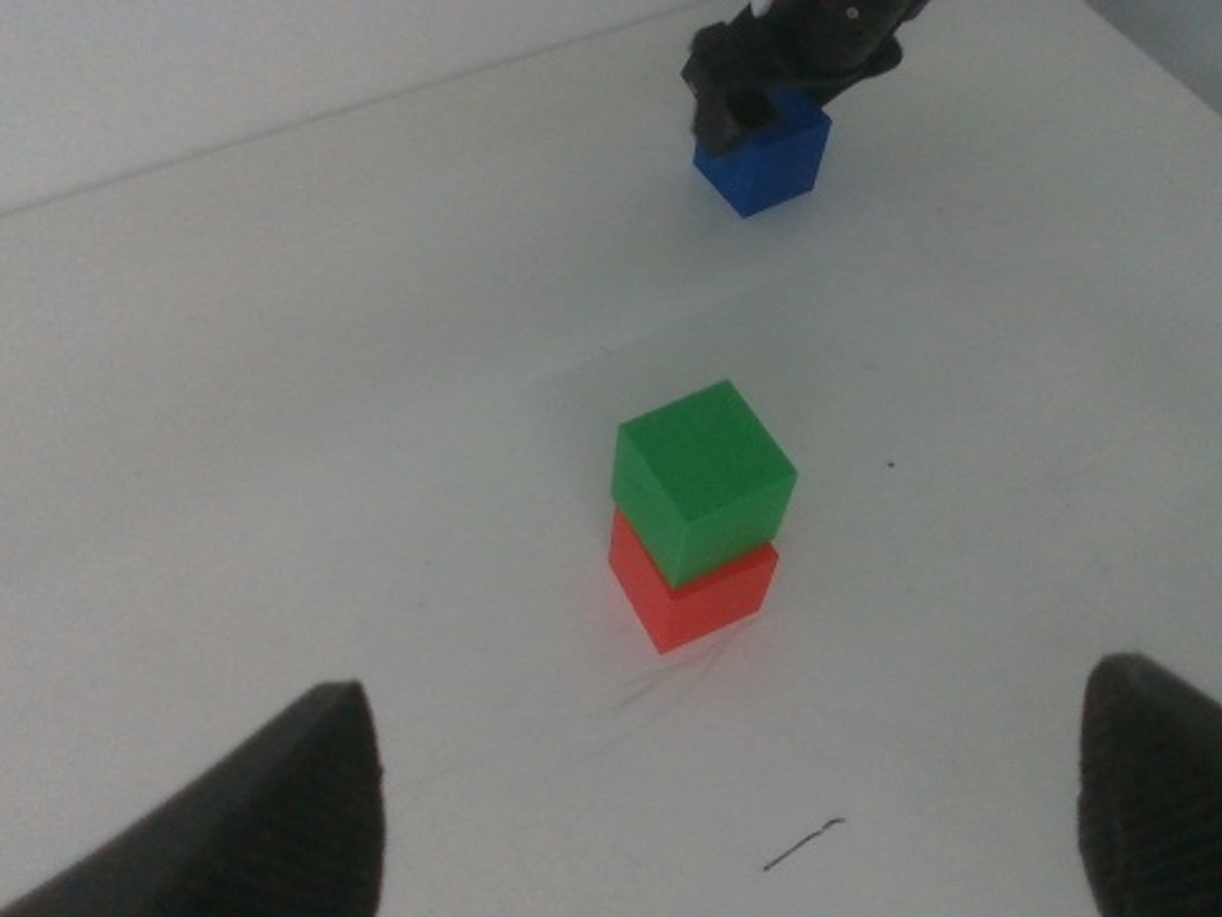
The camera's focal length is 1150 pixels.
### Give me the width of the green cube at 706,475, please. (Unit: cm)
6.7 cm

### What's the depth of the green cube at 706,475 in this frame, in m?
0.436 m

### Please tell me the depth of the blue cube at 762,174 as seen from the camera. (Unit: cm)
63.1 cm

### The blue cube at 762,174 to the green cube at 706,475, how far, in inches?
10.1 in

